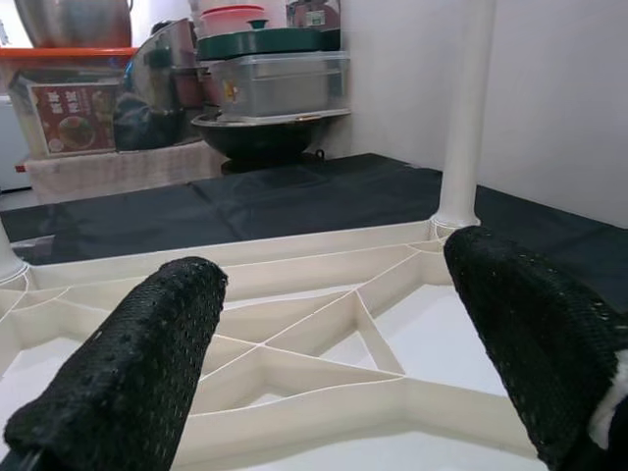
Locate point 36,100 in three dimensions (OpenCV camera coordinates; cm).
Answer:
(-72.3, -34.7, 101.3)

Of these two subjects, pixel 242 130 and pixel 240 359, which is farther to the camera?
pixel 242 130

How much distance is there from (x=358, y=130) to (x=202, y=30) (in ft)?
2.17

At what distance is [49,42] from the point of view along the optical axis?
3.400 ft

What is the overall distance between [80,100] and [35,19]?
0.722 ft

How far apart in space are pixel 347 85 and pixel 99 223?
2.140 feet

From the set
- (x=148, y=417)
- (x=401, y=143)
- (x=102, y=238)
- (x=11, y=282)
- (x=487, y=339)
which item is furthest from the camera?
(x=401, y=143)

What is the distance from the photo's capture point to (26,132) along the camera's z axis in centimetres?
103.9

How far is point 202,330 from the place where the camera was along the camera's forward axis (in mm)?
89

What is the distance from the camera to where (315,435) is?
0.715ft

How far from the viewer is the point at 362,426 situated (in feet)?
0.73

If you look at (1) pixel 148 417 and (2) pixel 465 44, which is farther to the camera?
(2) pixel 465 44

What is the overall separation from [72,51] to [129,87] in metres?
0.15

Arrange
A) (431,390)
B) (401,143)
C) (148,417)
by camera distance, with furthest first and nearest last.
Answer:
(401,143), (431,390), (148,417)

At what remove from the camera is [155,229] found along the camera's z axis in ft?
1.80

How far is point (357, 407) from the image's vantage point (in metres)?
0.22

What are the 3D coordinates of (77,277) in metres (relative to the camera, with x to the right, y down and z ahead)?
(-0.240, 0.042, 0.393)

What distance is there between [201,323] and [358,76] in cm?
94.1

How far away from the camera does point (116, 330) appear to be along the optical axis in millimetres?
65

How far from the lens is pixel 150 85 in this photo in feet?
3.66

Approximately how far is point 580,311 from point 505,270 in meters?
0.02

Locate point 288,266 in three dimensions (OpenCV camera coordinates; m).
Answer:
(-0.027, 0.030, 0.379)
